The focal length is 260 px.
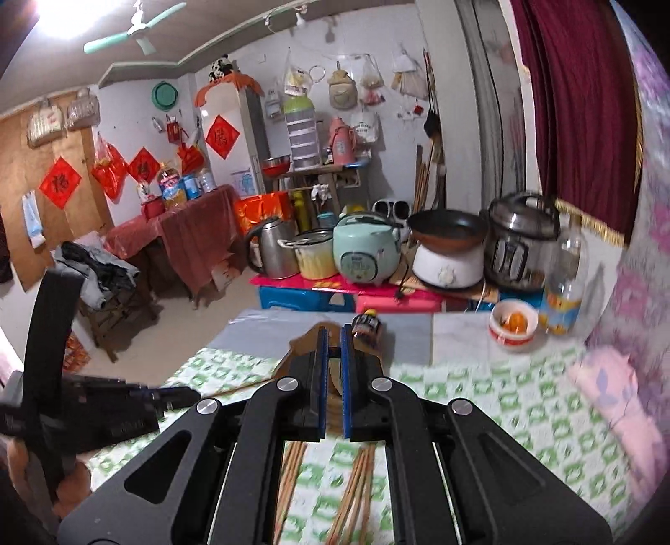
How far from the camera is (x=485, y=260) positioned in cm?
68.4

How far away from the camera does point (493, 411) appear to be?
0.329m

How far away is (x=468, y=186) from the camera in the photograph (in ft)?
5.762

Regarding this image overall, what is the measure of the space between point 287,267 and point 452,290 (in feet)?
1.911

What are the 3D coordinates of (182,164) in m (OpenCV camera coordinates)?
(-1.570, -1.064, 2.157)

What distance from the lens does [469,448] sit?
0.049 metres

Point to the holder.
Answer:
[303, 343]

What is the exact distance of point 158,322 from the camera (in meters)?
1.628

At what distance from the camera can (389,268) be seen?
786 mm

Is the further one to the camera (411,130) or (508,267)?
(411,130)

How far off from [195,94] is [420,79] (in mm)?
2384

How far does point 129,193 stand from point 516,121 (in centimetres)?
336.4

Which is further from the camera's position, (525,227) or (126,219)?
(126,219)

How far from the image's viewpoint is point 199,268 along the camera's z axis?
5.344 feet

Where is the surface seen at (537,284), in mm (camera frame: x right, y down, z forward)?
(581, 45, 575)

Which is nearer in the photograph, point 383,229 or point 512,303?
point 512,303

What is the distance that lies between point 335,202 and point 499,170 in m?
1.325

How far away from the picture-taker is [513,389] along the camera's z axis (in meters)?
0.353
